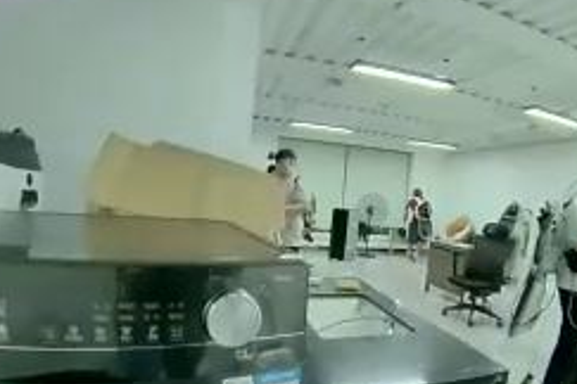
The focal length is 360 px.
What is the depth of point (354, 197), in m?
5.31
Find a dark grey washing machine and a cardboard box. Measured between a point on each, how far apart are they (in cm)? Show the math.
Dark grey washing machine: pixel (1, 337), depth ≈ 29.3 cm
Cardboard box: pixel (148, 181), depth ≈ 93.2 cm
Gap in the image plane ≈ 27.0 cm
Depth gap = 93.2 - 29.3 = 63.9 cm
Straight-line distance = √(gap in the image plane² + depth gap²) = √(27.0² + 63.9²) = 69.4 cm
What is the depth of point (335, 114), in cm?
495.5
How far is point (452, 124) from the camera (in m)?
5.08
